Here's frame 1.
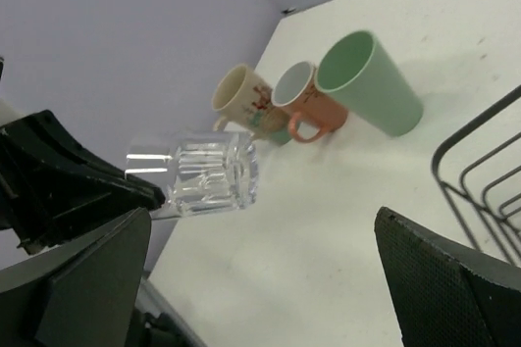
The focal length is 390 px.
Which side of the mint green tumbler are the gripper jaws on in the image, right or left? left
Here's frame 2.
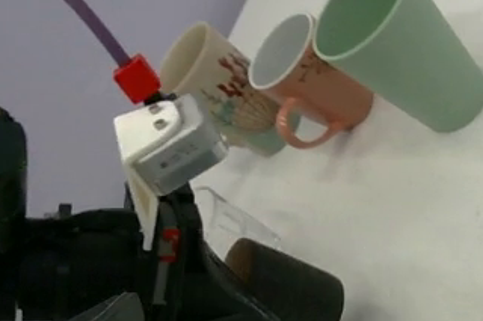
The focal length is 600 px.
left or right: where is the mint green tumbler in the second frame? right
